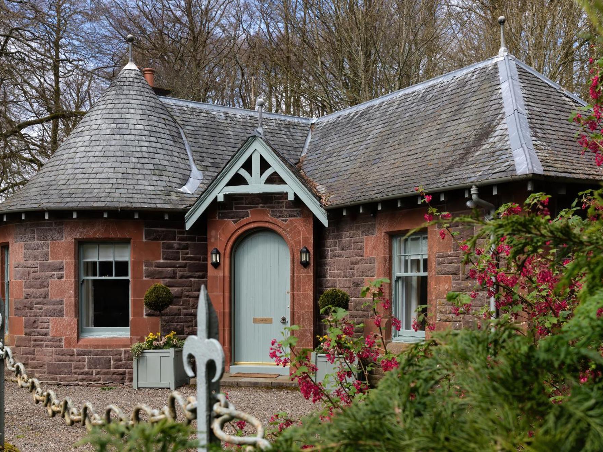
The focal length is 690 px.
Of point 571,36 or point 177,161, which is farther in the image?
point 571,36

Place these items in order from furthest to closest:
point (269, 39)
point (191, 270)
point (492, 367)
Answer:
point (269, 39) → point (191, 270) → point (492, 367)

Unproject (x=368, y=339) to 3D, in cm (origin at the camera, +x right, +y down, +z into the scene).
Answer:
(58, 98, 592)

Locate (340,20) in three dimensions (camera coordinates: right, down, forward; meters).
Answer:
(1.21, -6.44, 21.56)

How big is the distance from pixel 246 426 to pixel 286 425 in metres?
2.75

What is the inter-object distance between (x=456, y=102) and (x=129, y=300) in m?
6.72

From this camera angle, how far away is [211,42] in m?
26.2

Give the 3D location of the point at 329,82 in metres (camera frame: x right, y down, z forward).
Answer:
(0.91, -4.66, 22.23)

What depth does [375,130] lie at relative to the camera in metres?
13.3

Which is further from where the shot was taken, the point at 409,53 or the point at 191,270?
the point at 409,53

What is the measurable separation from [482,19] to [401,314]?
13.1 m

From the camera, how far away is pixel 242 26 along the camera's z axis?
2635cm

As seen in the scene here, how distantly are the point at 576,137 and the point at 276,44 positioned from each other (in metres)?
20.6

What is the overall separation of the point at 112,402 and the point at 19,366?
178 inches

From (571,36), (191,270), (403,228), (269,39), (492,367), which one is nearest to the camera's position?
(492,367)

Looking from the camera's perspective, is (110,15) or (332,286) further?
(110,15)

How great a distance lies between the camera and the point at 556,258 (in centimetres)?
238

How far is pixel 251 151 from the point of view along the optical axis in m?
11.8

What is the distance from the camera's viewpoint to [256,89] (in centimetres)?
2583

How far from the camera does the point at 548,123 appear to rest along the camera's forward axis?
10200 millimetres

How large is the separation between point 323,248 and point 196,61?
15.7m

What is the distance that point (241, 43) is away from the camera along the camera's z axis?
86.1 ft

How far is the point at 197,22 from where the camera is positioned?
26144 mm
